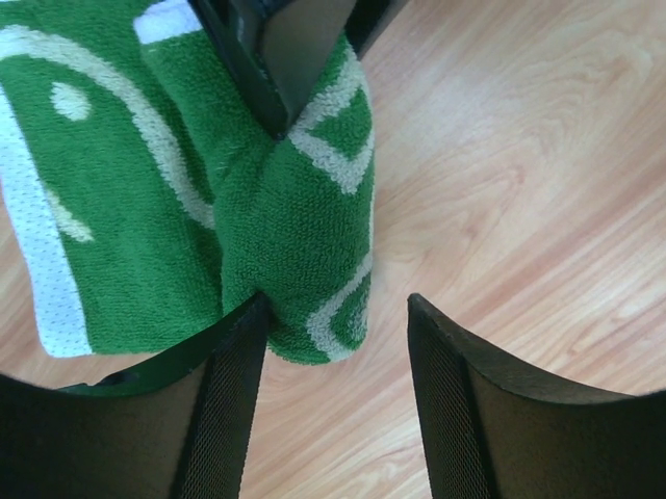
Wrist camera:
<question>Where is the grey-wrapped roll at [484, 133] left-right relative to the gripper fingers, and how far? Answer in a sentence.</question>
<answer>This image doesn't seem to have a grey-wrapped roll in it.</answer>
